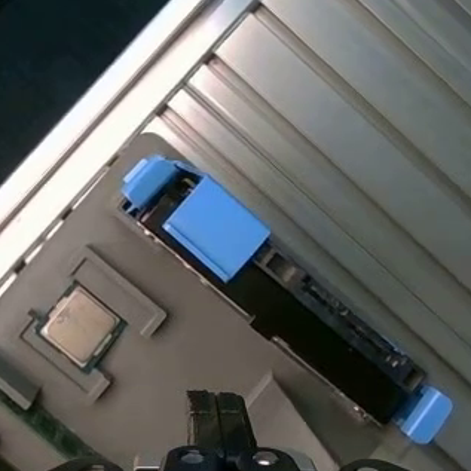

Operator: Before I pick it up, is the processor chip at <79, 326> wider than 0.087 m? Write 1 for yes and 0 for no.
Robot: 0
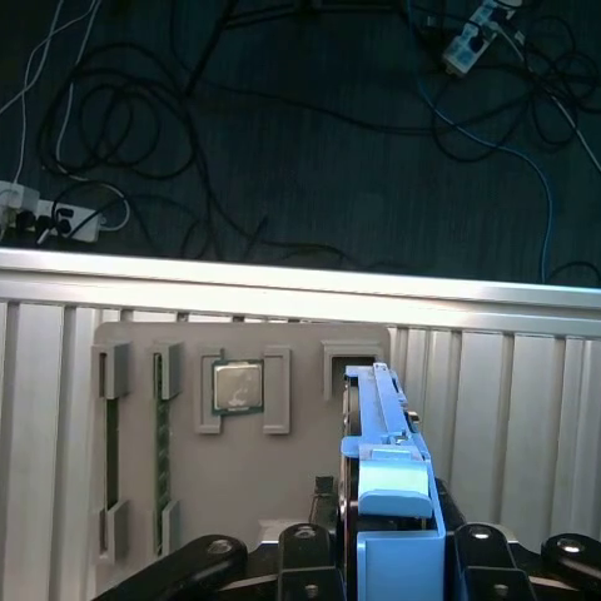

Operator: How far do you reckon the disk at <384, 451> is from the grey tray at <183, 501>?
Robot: The distance from the disk at <384, 451> to the grey tray at <183, 501> is 0.273 m.
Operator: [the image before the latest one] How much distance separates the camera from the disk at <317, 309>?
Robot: From where the picture was taken, the disk at <317, 309> is about 0.180 m away.
